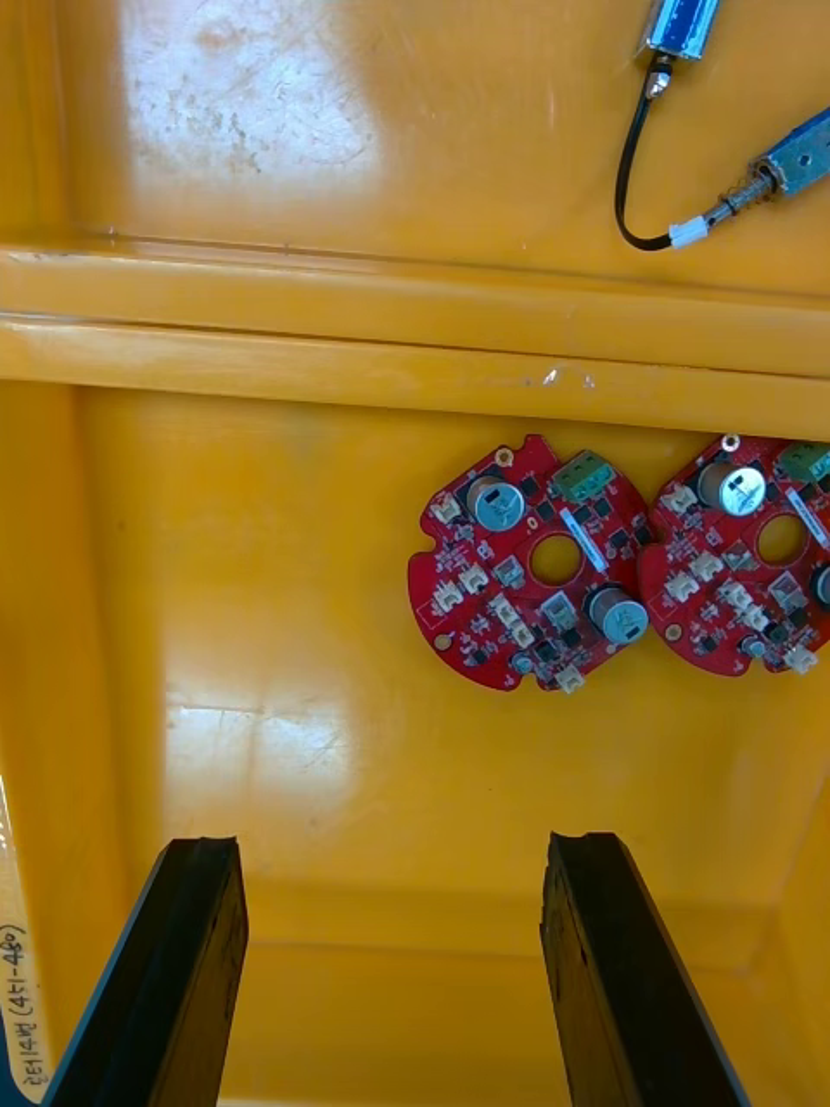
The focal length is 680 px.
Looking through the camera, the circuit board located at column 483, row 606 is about 24.4 cm away.
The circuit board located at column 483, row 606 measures 8.0 cm across.
